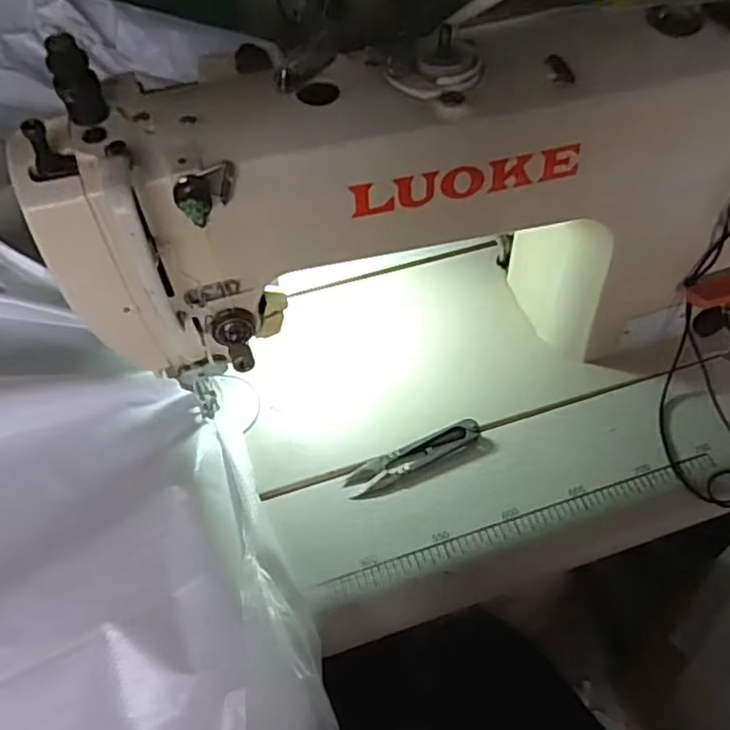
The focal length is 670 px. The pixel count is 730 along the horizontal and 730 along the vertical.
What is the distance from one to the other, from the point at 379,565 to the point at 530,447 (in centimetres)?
14.0

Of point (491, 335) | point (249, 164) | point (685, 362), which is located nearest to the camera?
point (249, 164)

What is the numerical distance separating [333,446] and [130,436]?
145mm

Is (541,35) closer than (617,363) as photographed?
Yes

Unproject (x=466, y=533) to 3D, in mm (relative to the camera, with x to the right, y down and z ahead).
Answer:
(68, 114, 433)

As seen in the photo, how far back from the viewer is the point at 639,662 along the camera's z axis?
1.050 meters

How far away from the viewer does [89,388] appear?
1.636 feet

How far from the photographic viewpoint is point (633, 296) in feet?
1.597

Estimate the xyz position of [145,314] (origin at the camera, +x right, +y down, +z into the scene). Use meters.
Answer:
(-0.117, -0.024, 0.375)

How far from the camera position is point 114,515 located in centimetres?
44.3

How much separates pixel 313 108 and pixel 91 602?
305 millimetres

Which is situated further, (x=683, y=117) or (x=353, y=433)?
(x=353, y=433)

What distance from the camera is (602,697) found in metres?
1.067

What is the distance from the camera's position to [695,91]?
36.9cm

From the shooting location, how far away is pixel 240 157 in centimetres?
33.2

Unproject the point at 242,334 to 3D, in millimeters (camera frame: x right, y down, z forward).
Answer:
(-69, -15, 394)

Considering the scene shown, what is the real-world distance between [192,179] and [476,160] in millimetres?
141

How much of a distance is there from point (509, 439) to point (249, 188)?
251 millimetres

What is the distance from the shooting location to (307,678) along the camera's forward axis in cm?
35.2

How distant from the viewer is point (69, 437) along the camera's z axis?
0.474 meters

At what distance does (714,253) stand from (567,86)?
0.175m

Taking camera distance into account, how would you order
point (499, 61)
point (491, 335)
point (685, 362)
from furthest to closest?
1. point (491, 335)
2. point (685, 362)
3. point (499, 61)
